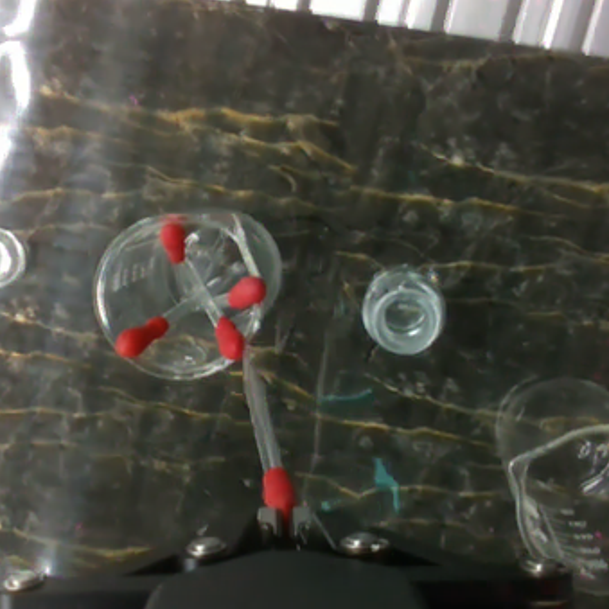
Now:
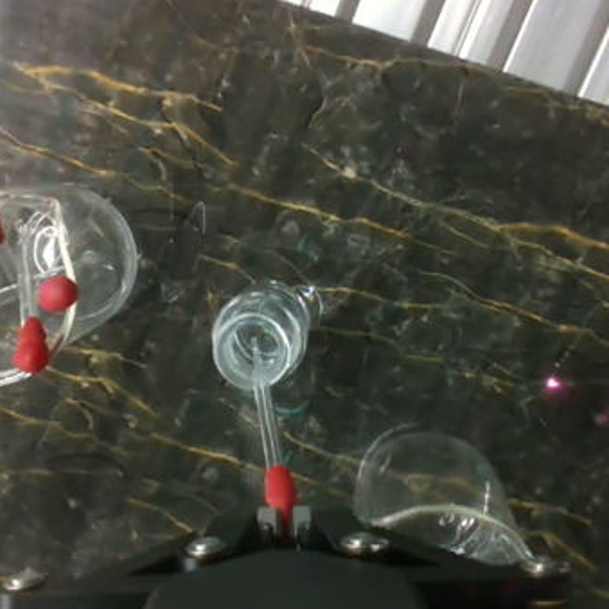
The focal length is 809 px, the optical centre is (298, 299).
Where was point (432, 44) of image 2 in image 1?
[517, 40]
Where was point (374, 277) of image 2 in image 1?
[490, 248]
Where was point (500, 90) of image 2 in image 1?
[584, 70]
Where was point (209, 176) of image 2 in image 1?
[333, 183]
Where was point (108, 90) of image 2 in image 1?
[239, 123]
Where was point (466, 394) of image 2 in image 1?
[586, 340]
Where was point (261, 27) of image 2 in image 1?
[365, 49]
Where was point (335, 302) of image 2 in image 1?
[457, 276]
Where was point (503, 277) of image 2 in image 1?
[607, 231]
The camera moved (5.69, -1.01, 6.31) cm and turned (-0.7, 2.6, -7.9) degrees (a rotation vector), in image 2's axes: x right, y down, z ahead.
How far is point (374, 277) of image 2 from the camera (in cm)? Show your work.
Same point in image 1: (490, 248)
Lens distortion: small
Without the rotation = (490, 248) rotated by (0.7, -2.6, 7.9) degrees = (458, 263)
Parallax in x = 458 - 374 = 84 px
Pixels from centre = 458 - 298 = 160 px
Depth = (focal length * move right - pixels from centre * move ahead) / parallax = (809 * 5.69 - 160 * 6.31) / 84 = (4603.21 - 1009.6) / 84 = 3593.61 / 84 = 42.8 cm
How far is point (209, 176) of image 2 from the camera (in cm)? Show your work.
Same point in image 1: (333, 183)
Lens distortion: small
Without the rotation = (333, 183) rotated by (0.7, -2.6, 7.9) degrees = (313, 176)
Parallax in x = 313 - 209 = 104 px
Pixels from centre = 313 - 298 = 15 px
Depth = (focal length * move right - pixels from centre * move ahead) / parallax = (809 * 5.69 - 15 * 6.31) / 104 = (4603.21 - 94.65) / 104 = 4508.56 / 104 = 43.4 cm
